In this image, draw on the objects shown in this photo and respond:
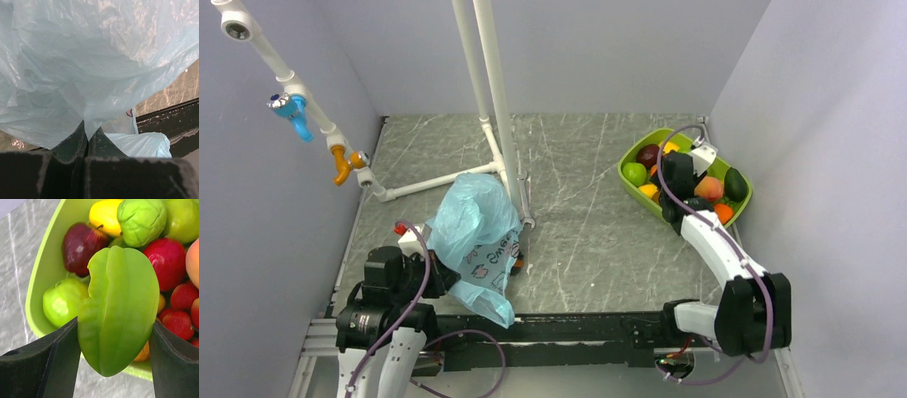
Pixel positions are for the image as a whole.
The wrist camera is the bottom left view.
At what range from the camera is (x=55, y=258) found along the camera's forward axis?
0.308 m

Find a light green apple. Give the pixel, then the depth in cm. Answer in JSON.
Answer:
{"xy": [61, 302], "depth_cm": 25.9}

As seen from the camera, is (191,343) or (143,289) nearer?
(143,289)

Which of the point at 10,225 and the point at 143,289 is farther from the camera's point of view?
the point at 10,225

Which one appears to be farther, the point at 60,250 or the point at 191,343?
the point at 60,250

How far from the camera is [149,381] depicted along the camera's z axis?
26.8 centimetres

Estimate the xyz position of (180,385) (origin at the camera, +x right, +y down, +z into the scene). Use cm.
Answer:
(2.9, 3.2, 6.2)

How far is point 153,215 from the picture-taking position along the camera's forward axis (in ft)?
0.740

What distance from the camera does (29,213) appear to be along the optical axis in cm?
42.8

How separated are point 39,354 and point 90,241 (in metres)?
0.234

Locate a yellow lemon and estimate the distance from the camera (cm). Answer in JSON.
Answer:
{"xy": [103, 215], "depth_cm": 29.6}

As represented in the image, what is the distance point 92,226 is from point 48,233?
0.227 feet

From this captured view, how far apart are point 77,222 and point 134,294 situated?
0.245 metres

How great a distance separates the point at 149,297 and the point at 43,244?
225 millimetres

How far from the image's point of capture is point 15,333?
1.203 ft

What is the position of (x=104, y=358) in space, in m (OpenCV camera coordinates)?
(0.004, 0.040, 0.121)

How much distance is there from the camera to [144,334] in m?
0.119

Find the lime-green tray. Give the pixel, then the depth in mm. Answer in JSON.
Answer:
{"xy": [36, 294], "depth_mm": 281}

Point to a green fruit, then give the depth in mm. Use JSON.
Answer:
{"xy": [119, 302], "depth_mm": 114}

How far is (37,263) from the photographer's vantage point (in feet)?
0.935

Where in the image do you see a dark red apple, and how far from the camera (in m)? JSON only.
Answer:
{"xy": [80, 242], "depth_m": 0.282}

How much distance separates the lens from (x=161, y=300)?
24.7 cm
